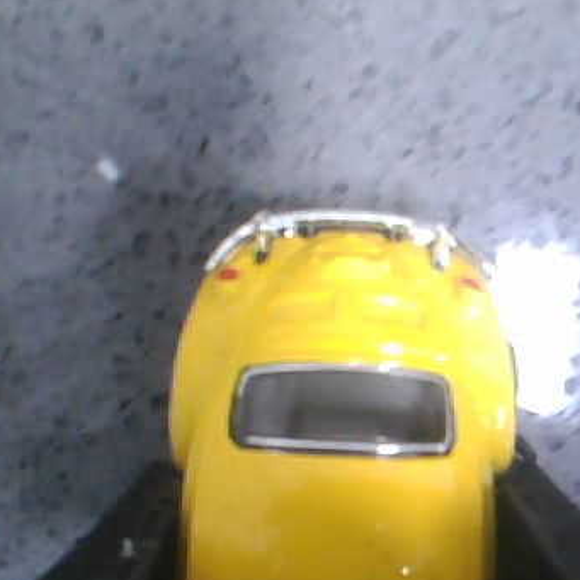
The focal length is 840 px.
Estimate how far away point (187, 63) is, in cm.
12.2
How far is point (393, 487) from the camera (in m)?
0.089
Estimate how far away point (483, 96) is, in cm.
12.3
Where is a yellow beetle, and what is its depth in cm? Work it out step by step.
Location: (344, 412)
Edge pixels: (184, 489), (492, 489)
Apparent span = 492 − 184 = 308 px
Actual span ≈ 3.5 cm
Depth = focal length × actual span / apparent span = 840 × 3.5 / 308 = 9.5 cm
